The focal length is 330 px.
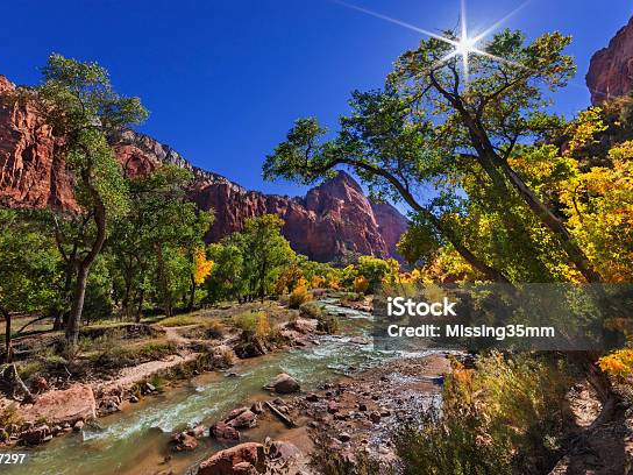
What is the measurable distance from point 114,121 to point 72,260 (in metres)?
9.42

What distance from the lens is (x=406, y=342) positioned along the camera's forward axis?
78.7ft

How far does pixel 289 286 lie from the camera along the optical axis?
3014 inches

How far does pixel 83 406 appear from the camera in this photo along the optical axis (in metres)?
10.8

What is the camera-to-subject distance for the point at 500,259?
778 centimetres

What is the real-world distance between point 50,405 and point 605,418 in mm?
15001

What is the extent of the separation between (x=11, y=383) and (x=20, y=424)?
10.2 ft

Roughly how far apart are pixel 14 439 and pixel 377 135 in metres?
13.8

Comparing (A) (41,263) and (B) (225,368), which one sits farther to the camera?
(B) (225,368)

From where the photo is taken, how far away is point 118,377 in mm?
13817

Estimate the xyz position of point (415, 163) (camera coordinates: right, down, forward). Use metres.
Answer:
(2.98, -2.22, 9.93)

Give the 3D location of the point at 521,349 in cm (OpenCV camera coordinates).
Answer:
(725, 397, 1175)

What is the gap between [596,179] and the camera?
324 inches

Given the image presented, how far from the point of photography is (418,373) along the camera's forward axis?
15.9 m

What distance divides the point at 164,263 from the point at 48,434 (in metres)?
19.6

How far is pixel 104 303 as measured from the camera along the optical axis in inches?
1289

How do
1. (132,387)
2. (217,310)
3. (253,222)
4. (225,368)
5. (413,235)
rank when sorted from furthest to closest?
(253,222)
(217,310)
(225,368)
(132,387)
(413,235)

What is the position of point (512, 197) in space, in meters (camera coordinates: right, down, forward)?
(4.84, -0.99, 8.21)

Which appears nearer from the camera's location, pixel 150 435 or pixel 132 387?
pixel 150 435

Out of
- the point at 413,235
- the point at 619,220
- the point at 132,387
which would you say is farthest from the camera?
the point at 132,387

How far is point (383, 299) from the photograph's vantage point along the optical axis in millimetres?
50235

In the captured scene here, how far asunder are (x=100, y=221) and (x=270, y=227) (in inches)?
1186

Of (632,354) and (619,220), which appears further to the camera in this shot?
(619,220)
